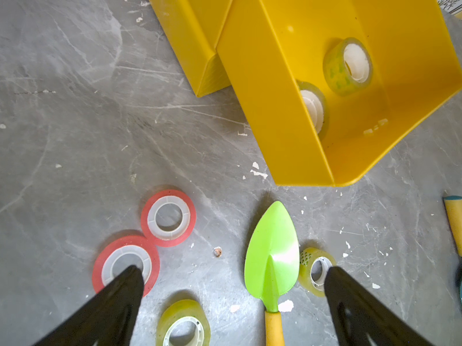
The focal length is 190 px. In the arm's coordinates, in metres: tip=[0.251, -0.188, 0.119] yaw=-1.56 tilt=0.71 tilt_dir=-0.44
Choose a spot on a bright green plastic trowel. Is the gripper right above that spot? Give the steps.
Bright green plastic trowel: pixel (273, 251)
Going straight down, the gripper lands at: (192, 236)
Offset right in the image ≈ 0.095 m
Offset up in the image ≈ -0.020 m
Image right, in the arm's axes = (cos(yaw), sin(yaw)) = (cos(-1.56), sin(-1.56)) = (0.011, -1.000)
Image up, in the arm's axes = (-sin(yaw), cos(yaw)) = (1.000, 0.011)
Move = offset right * image right + offset up * image up = 0.095 * (0.011, -1.000) + (-0.020) * (1.000, 0.011) = (-0.019, -0.095) m
New position = tip + move = (0.251, -0.188) + (-0.019, -0.095) = (0.232, -0.283) m
Length of the move = sqrt((-0.019)^2 + (-0.095)^2) = 0.097 m
Lined up (within 0.02 m)? 0.097 >= 0.02, so no
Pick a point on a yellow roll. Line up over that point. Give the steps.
Yellow roll: pixel (313, 255)
Going straight down, the gripper lands at: (192, 236)
Offset right in the image ≈ 0.142 m
Offset up in the image ≈ -0.025 m
Image right, in the arm's axes = (cos(yaw), sin(yaw)) = (cos(-1.56), sin(-1.56)) = (0.011, -1.000)
Image up, in the arm's axes = (-sin(yaw), cos(yaw)) = (1.000, 0.011)
Move = offset right * image right + offset up * image up = 0.142 * (0.011, -1.000) + (-0.025) * (1.000, 0.011) = (-0.023, -0.142) m
New position = tip + move = (0.251, -0.188) + (-0.023, -0.142) = (0.228, -0.330) m
Length of the move = sqrt((-0.023)^2 + (-0.142)^2) = 0.144 m
Already lined up (within 0.02 m)? 0.144 >= 0.02, so no
